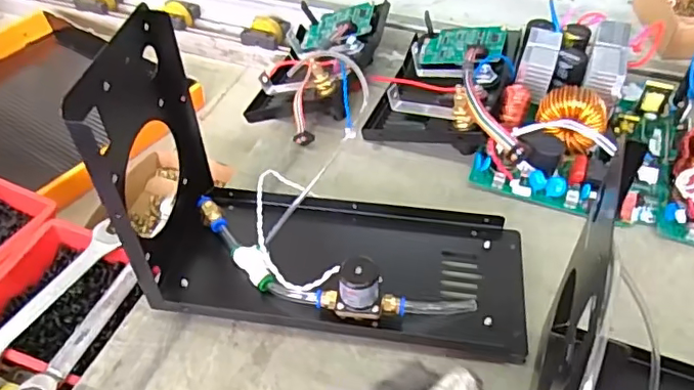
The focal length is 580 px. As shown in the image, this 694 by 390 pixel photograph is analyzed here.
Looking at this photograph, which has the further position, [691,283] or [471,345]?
[691,283]

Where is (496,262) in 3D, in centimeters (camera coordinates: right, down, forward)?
(12.4, 5.6, 47.5)

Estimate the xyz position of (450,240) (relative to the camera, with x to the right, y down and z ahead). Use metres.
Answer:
(0.089, 0.039, 0.496)

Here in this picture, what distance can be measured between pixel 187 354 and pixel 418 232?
213 mm

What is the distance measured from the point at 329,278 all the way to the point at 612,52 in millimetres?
368

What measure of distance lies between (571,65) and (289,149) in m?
0.305

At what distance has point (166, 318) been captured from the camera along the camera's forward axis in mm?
455

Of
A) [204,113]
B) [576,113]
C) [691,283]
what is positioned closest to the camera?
[691,283]

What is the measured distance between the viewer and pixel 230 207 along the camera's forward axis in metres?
0.523

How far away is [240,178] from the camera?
0.567 m

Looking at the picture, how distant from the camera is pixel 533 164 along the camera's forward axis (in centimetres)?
53.6

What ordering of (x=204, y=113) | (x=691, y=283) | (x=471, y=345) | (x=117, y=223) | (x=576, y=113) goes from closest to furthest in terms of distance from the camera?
(x=117, y=223), (x=471, y=345), (x=691, y=283), (x=576, y=113), (x=204, y=113)

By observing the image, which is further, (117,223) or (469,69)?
(469,69)

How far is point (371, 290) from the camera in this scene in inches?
16.22

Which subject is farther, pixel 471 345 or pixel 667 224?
pixel 667 224

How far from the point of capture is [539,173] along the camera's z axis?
1.736 feet

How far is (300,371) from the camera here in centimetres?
42.4

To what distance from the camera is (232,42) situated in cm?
81.8

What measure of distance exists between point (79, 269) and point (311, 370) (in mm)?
234

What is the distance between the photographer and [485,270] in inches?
18.53

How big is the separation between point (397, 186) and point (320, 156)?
0.283ft

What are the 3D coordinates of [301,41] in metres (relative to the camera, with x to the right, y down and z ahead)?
(-0.057, -0.192, 0.719)

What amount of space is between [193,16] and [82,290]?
47.7cm
